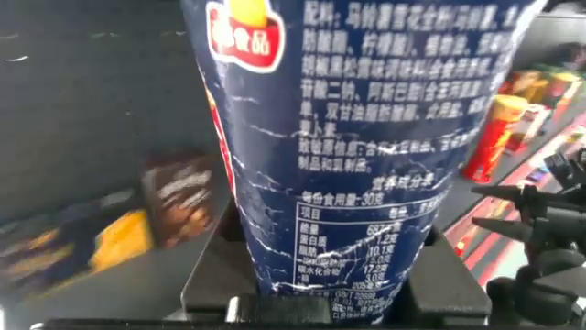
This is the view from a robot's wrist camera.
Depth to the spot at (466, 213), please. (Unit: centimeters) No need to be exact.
About 64 cm from the camera.
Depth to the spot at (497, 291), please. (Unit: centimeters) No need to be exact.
About 52 cm from the camera.
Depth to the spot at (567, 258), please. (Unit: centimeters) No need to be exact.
About 41 cm from the camera.
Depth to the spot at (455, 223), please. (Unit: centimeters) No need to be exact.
About 60 cm from the camera.
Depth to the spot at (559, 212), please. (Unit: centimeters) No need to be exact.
About 40 cm from the camera.
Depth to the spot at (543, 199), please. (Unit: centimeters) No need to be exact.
About 42 cm from the camera.
